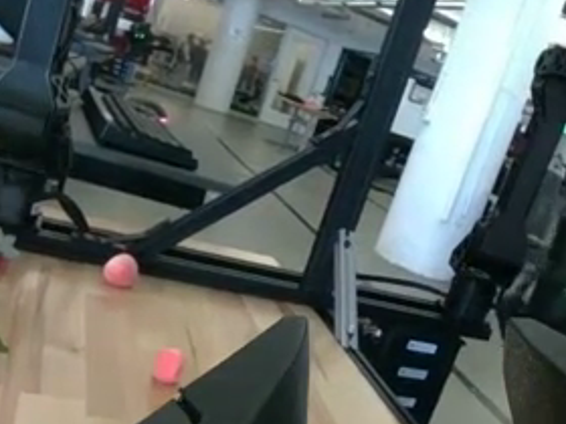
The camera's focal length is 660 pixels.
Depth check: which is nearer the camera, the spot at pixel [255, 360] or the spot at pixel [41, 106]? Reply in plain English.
The spot at pixel [255, 360], it seems.
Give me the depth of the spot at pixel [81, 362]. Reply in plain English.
Roughly 53.0 centimetres from the viewpoint.
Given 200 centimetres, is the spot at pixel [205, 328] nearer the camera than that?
yep
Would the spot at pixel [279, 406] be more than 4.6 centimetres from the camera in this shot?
yep
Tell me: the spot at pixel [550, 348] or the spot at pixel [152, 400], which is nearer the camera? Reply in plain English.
Going with the spot at pixel [550, 348].
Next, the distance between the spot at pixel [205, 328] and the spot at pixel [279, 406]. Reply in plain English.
Straight line: 59.5 centimetres.
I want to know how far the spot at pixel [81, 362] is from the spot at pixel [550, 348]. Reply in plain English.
Roughly 49.4 centimetres in a straight line.
